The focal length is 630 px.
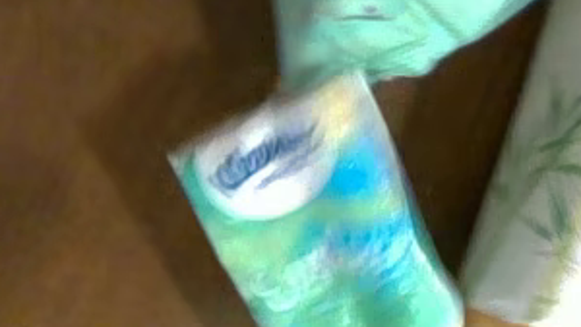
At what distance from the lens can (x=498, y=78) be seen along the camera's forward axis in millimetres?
202

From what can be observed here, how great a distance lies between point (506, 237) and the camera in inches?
6.63

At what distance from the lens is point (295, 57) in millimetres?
176

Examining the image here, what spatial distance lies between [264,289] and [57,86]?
94 mm

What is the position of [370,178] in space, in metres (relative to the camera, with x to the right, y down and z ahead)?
(0.021, 0.004, 0.164)

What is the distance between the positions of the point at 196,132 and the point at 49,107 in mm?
47

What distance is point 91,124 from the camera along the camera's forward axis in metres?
0.206

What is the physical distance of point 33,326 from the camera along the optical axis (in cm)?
20.7

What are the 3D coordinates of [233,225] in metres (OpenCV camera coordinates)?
(-0.016, 0.017, 0.177)

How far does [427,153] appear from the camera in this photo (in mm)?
204

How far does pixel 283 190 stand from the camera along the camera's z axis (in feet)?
0.552

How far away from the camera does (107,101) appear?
0.206 m

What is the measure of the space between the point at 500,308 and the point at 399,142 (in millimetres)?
65

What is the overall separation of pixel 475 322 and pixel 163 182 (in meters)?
0.106

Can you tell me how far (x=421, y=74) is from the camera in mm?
183

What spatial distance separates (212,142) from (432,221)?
0.079 meters

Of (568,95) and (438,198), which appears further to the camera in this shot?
(438,198)

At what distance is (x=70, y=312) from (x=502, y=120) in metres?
0.154

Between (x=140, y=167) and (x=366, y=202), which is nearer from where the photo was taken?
(x=366, y=202)

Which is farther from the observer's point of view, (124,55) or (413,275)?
(124,55)

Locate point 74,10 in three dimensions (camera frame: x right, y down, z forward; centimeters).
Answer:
(-6.8, -4.8, 20.5)
